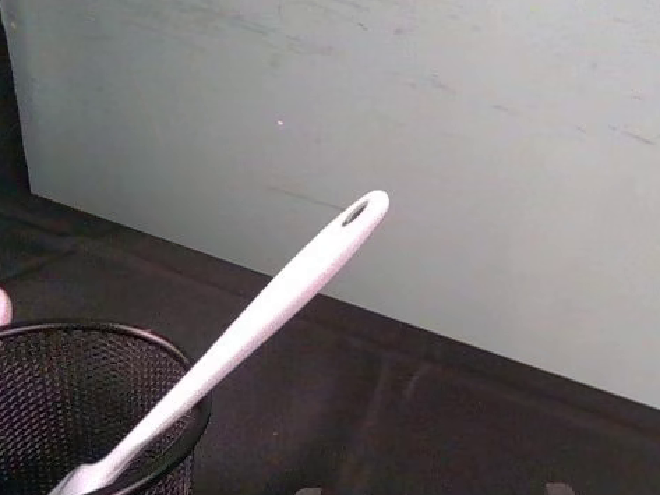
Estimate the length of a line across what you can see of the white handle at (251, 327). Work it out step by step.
Actual size ≈ 12.9 cm
Endpoints: (106, 473), (385, 194)
Size in pixels = sqrt((385 - 106)^2 + (473 - 194)^2) = 395 px
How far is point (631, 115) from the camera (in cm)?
59.2
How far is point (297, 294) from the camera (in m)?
0.16
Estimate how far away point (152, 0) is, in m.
0.68
